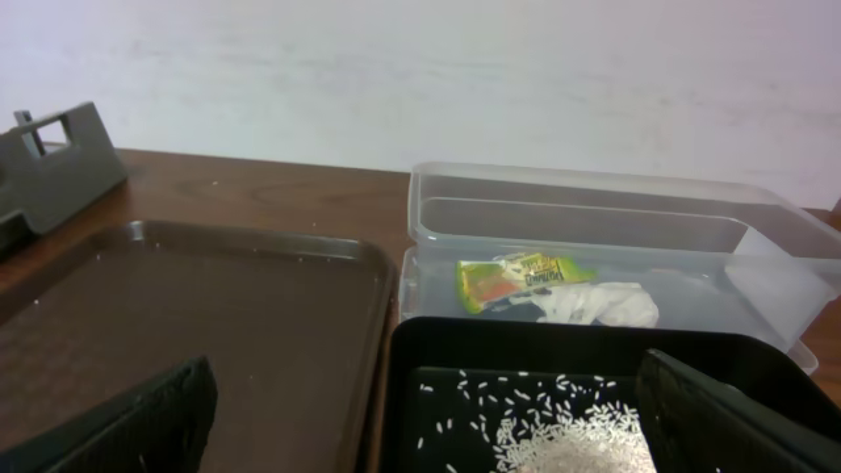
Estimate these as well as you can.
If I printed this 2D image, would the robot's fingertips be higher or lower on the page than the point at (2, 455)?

Higher.

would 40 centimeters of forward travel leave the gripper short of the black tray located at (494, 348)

No.

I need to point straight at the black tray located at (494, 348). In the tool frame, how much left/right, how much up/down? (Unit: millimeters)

Right 55 millimeters, down 131 millimeters.

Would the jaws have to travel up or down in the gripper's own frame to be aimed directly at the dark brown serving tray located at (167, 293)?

Down.

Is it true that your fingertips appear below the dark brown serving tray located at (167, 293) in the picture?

Yes.

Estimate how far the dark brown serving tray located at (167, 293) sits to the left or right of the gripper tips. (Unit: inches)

Left 8.4 inches.

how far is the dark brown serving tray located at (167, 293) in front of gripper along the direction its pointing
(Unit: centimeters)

~23.5 centimeters.

